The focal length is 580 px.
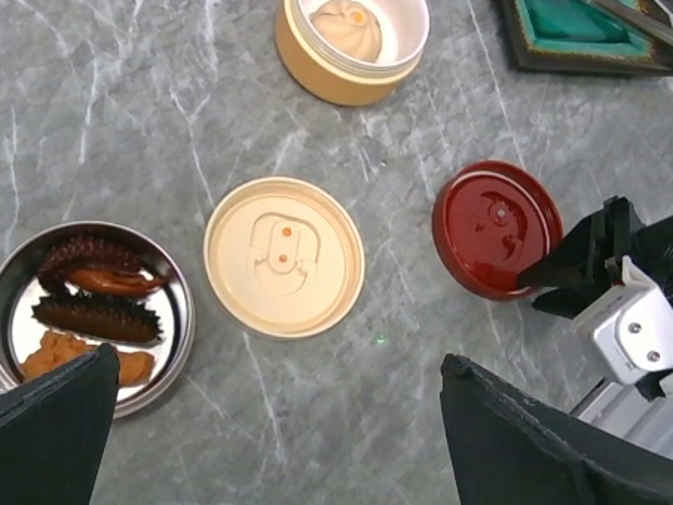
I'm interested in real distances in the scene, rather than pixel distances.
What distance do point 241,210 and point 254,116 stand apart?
84 millimetres

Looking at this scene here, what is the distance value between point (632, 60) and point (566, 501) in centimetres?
62.8

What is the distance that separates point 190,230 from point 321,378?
13.9 cm

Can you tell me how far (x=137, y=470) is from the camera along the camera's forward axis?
0.35m

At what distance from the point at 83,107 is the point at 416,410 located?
32.4cm

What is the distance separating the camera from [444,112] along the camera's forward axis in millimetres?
523

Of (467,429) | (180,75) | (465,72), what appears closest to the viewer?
(467,429)

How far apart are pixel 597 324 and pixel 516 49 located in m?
0.33

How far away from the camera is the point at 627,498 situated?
6.5cm

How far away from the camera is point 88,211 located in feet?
1.26

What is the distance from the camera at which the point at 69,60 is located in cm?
41.2

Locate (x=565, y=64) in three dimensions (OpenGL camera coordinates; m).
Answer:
(0.213, 0.174, -0.568)

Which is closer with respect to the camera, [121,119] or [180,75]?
[121,119]

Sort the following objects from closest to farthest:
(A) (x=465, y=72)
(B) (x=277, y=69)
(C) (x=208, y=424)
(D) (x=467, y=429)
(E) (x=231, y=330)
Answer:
1. (D) (x=467, y=429)
2. (C) (x=208, y=424)
3. (E) (x=231, y=330)
4. (B) (x=277, y=69)
5. (A) (x=465, y=72)

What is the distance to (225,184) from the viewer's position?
1.399 ft

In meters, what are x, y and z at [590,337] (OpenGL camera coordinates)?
(0.136, -0.046, -0.317)

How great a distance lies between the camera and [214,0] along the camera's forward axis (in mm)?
471

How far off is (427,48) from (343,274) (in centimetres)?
23.7

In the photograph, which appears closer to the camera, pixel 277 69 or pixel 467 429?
pixel 467 429

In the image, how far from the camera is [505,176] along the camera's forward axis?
51.1 centimetres

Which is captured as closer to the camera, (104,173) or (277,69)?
(104,173)

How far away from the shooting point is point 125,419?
0.35m

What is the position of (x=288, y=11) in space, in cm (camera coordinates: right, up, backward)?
(-3.6, 17.8, -44.0)
